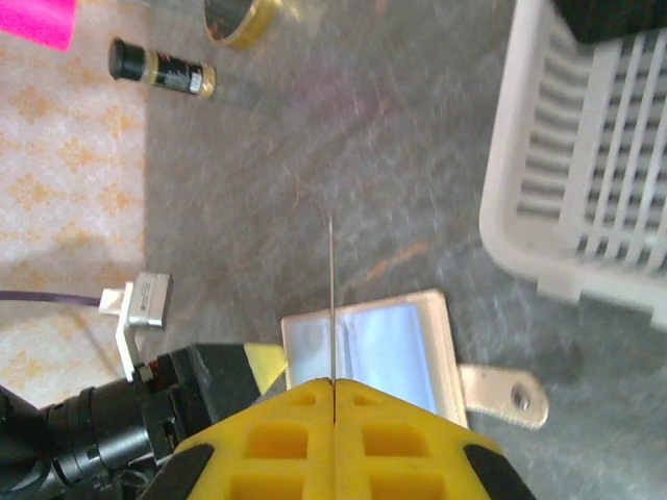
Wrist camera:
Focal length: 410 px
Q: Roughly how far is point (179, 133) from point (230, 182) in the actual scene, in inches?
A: 7.4 in
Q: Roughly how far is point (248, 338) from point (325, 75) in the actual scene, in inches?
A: 9.8 in
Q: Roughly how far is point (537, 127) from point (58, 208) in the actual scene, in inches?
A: 29.5 in
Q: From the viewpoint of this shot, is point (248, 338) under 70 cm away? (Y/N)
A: Y
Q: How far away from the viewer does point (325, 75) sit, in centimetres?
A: 31.3 cm
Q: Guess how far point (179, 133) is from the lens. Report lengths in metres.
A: 0.563 m
